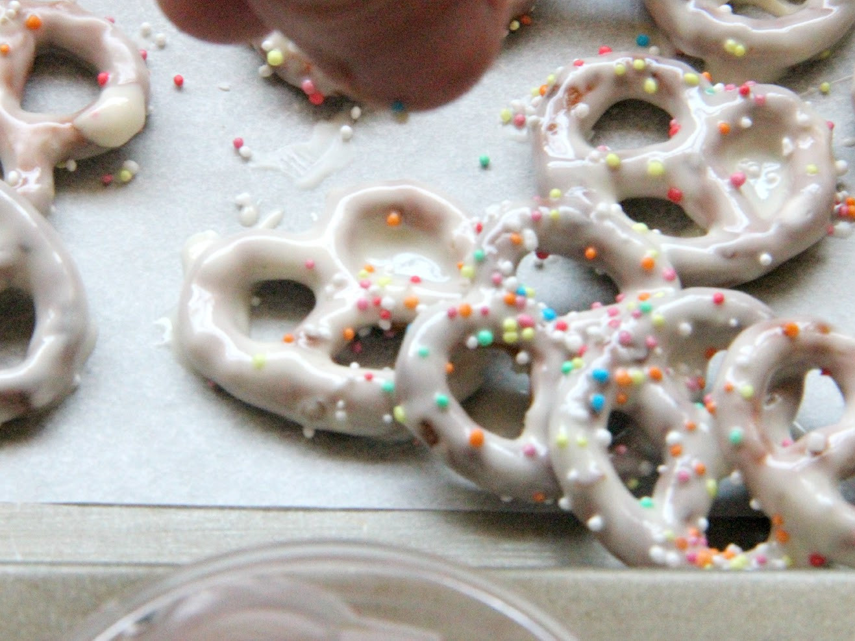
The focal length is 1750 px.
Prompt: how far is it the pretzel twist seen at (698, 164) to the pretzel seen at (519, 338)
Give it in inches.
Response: 1.8 inches.

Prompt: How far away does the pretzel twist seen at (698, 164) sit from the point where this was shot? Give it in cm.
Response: 27.9 centimeters.

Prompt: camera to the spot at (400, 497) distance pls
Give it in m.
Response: 0.257 meters.

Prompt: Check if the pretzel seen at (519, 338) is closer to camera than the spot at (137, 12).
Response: Yes.

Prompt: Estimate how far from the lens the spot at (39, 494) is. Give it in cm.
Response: 25.6 centimeters.

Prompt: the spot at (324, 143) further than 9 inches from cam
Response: Yes.

